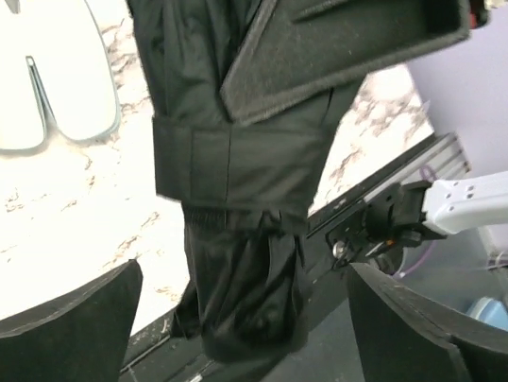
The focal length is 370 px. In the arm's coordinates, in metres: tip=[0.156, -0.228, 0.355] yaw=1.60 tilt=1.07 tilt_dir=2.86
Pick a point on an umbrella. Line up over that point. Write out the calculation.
Umbrella: at (241, 175)
Going straight down, the gripper lands at: (247, 272)
Offset right in the picture ≈ -0.011 m
Offset up in the picture ≈ 0.034 m
Picture right, in the arm's axes = (cos(yaw), sin(yaw)) = (cos(1.60), sin(1.60)) = (-0.029, 1.000)
Picture up, in the arm's axes = (-sin(yaw), cos(yaw)) = (-1.000, -0.029)
Move = offset right × picture right + offset up × picture up = -0.011 × (-0.029, 1.000) + 0.034 × (-1.000, -0.029) = (-0.034, -0.012) m
Target = tip + move = (0.156, -0.228) + (-0.034, -0.012) = (0.122, -0.240) m
Distance to move = √((-0.034)² + (-0.012)²) = 0.036 m
Lined up to begin with (within 0.02 m)? 0.036 ≥ 0.02, so no
